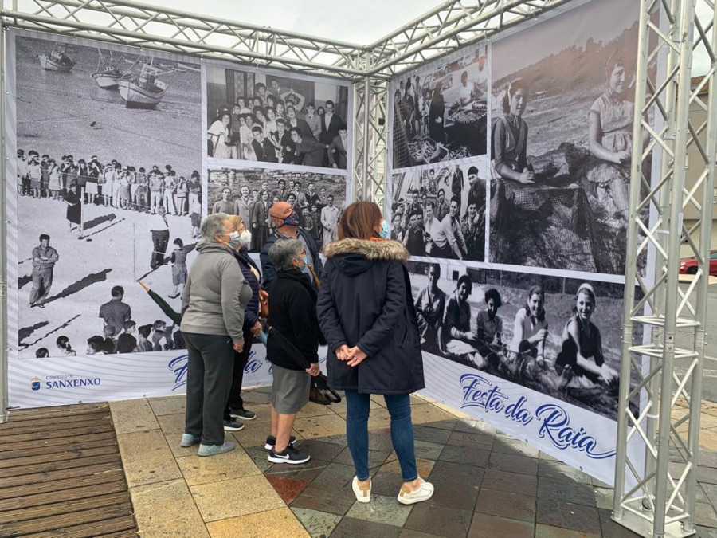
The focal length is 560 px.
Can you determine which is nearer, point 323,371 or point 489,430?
point 489,430

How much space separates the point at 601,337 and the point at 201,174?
4147mm

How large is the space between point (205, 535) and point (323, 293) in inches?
60.8

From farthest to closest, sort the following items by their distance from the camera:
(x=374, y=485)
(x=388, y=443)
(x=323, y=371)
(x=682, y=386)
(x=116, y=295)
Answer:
(x=323, y=371) → (x=116, y=295) → (x=388, y=443) → (x=374, y=485) → (x=682, y=386)

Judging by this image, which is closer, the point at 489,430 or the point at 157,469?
the point at 157,469

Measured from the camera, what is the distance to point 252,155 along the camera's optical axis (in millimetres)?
6145

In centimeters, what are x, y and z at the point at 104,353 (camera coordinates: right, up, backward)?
(-253, -84, -563)

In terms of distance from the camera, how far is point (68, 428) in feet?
16.1

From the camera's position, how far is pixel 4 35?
4895 mm

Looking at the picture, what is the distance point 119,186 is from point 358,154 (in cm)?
267

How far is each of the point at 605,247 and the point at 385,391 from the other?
1.87 m

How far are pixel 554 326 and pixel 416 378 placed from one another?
1.48 metres

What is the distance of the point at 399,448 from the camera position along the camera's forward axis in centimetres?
351

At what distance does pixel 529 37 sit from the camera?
4.55 metres

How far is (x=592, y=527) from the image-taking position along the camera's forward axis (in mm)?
3363

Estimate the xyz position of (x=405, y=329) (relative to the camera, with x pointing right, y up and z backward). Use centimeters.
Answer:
(29, -37, -345)

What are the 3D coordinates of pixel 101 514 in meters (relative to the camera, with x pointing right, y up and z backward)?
(-1.57, -1.50, -3.45)

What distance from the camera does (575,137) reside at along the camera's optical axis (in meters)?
4.11

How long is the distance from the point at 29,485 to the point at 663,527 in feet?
12.9

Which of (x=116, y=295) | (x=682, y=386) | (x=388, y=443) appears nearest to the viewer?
(x=682, y=386)

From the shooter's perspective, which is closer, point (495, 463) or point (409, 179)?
point (495, 463)

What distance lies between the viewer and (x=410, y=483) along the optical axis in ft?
11.8

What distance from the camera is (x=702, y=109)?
132 inches
